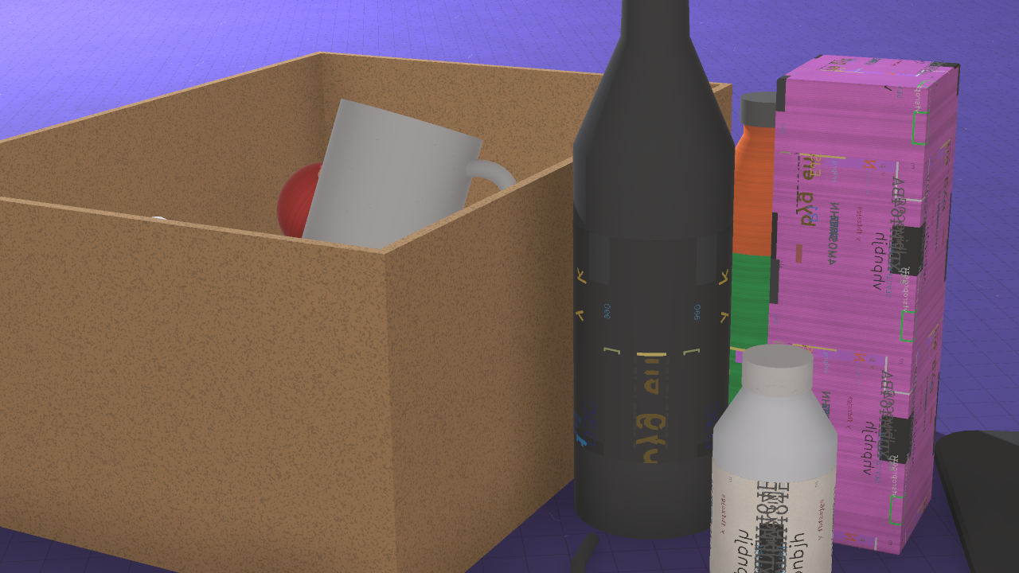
The estimated depth of the bottle @ (773, 470) from the camera is 69.9 centimeters.
Point (247, 448) lies at a distance from point (276, 86) of about 41.4 centimeters.
Comparing how far the mug @ (392, 177) and the box @ (867, 270) are from the camera, the nearer is the box.
